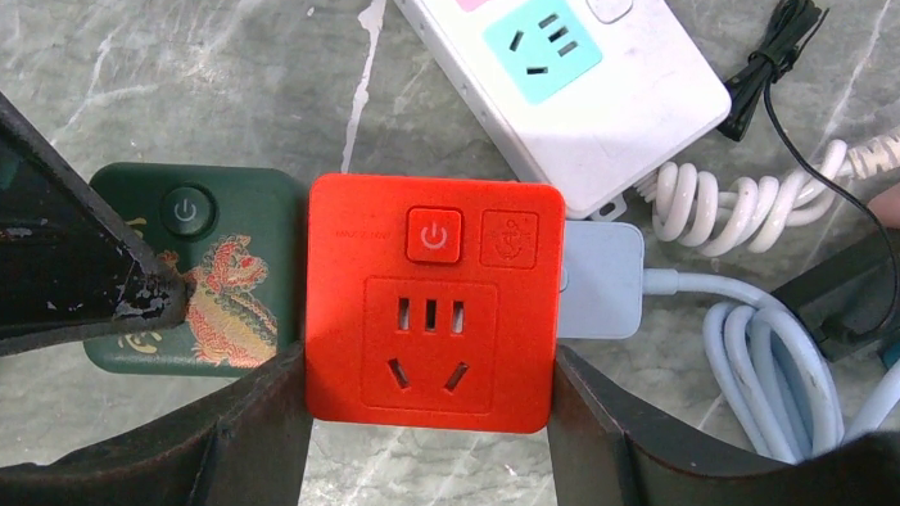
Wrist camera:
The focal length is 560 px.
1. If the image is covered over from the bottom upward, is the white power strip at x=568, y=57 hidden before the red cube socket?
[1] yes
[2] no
2
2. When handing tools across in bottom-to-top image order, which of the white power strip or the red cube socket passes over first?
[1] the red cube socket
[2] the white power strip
1
